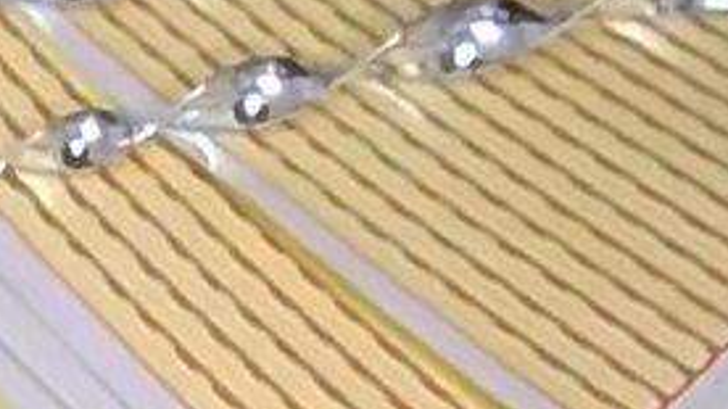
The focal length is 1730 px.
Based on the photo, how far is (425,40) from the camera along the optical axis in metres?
0.421

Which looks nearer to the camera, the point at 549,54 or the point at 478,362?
the point at 478,362

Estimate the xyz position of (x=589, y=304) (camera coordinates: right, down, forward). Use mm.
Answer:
(50, 22, 387)

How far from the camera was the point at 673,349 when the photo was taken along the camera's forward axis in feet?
1.246

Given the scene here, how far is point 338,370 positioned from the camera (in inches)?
14.78

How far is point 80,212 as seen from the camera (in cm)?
39.7

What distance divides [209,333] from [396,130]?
0.075 meters

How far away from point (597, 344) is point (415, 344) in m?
0.040

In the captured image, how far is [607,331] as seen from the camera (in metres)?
0.383

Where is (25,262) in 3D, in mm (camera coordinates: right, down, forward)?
(-77, 13, 389)

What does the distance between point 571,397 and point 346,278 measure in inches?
2.26

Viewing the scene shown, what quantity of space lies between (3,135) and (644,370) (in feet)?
0.515

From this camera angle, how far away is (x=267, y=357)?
1.236ft

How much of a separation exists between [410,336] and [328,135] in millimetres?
62

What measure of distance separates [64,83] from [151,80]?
0.071 feet

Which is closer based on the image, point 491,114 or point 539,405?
point 539,405

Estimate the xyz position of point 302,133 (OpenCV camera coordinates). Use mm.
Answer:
(-15, -17, 416)

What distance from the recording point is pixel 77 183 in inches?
15.74

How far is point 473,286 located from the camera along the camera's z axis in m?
0.391

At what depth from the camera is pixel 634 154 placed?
420 millimetres
